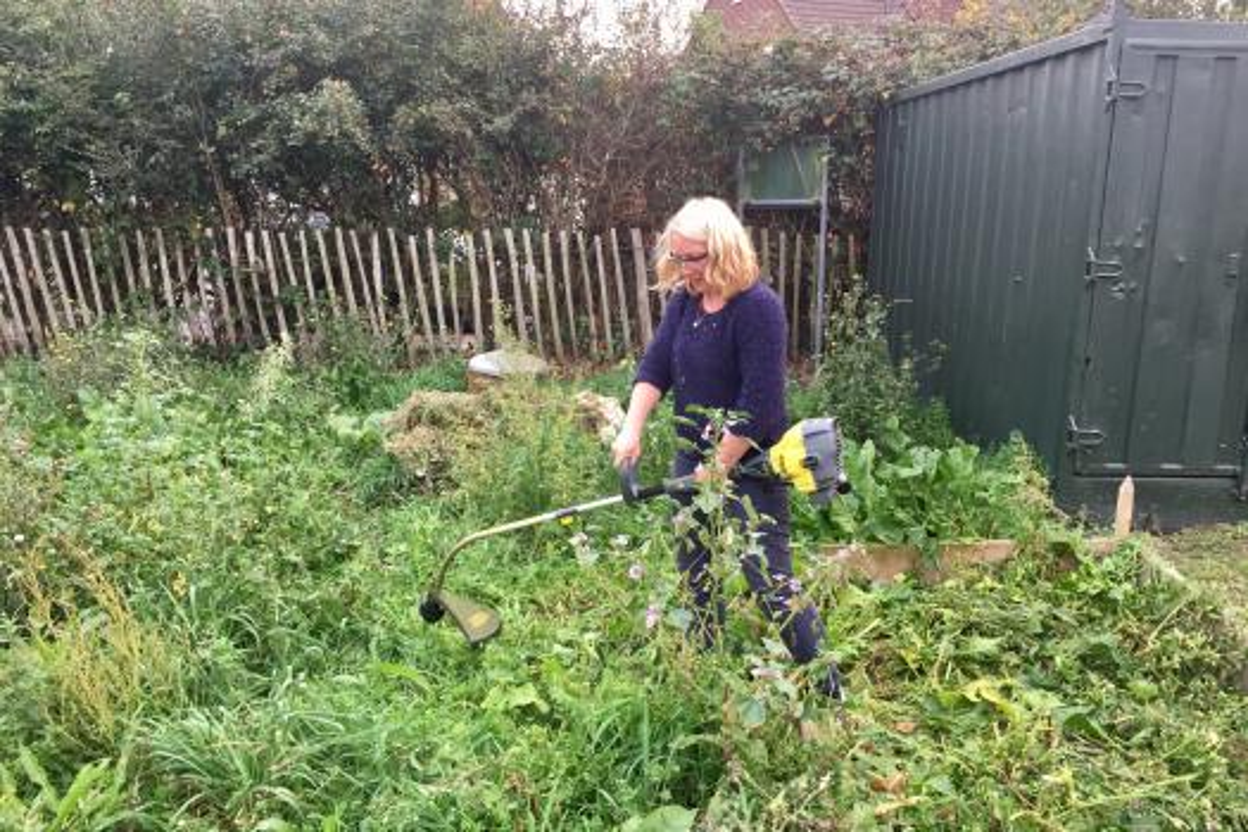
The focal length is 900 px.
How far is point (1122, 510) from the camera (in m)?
4.281
